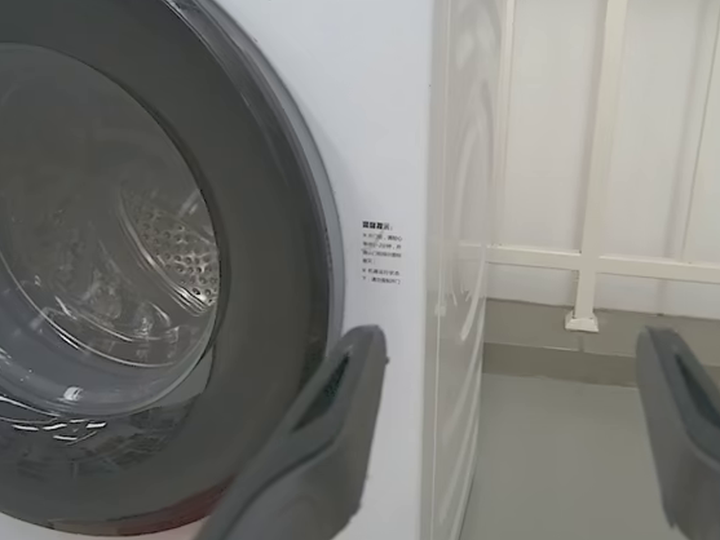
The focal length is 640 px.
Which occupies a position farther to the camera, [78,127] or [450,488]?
[450,488]

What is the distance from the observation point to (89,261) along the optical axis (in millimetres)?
590

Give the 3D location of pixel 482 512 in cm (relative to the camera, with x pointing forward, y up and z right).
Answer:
(85.0, -32.5, 16.4)

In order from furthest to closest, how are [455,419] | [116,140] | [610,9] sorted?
[610,9] → [455,419] → [116,140]

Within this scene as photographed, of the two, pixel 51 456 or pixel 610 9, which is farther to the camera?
pixel 610 9

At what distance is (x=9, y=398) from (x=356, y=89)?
0.407 metres

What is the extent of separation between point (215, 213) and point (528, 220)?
3.039ft

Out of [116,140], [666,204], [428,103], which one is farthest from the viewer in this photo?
[666,204]

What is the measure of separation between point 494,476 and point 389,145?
639 millimetres

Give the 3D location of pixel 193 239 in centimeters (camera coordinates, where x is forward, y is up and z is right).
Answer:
(53.1, 2.5, -12.7)

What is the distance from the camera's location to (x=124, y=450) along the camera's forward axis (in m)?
0.550

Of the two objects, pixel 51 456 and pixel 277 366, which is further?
pixel 51 456

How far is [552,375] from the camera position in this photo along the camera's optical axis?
115.8 centimetres

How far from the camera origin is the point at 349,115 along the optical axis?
1.419 feet

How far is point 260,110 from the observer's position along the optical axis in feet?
1.330

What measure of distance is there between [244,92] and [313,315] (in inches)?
5.88

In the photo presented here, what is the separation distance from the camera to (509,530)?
31.91 inches

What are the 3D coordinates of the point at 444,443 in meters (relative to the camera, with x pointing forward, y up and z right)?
(0.598, -0.163, 0.079)

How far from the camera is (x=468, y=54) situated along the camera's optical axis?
20.19 inches

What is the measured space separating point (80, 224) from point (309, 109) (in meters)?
0.248

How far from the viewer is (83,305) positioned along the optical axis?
60.8 centimetres

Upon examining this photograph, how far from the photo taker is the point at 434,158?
44.0 cm

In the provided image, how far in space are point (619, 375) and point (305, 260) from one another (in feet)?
2.891
